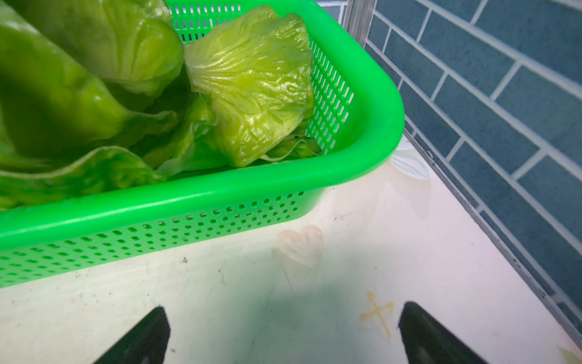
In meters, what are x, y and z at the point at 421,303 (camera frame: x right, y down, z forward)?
(0.091, 0.080, 0.172)

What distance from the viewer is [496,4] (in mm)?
236

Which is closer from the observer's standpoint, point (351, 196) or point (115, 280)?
point (115, 280)

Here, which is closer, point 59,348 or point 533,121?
point 59,348

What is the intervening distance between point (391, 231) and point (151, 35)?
0.694 feet

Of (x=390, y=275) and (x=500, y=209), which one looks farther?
(x=500, y=209)

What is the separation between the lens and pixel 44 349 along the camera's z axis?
132mm

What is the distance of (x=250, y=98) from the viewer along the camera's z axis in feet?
0.530

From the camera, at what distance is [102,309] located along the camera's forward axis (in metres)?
0.147

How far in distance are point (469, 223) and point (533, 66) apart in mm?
140

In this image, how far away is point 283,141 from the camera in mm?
184

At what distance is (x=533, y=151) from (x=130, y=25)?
1.070ft

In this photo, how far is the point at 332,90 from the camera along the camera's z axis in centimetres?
19.0

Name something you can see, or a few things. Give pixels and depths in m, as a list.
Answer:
- basket (194, 197): 0.098 m

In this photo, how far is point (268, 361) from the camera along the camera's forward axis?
0.465 feet

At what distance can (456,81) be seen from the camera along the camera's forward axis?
288 mm

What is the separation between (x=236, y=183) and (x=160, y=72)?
0.239 feet

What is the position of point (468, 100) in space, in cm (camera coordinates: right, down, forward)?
(19.9, -8.7, 27.8)
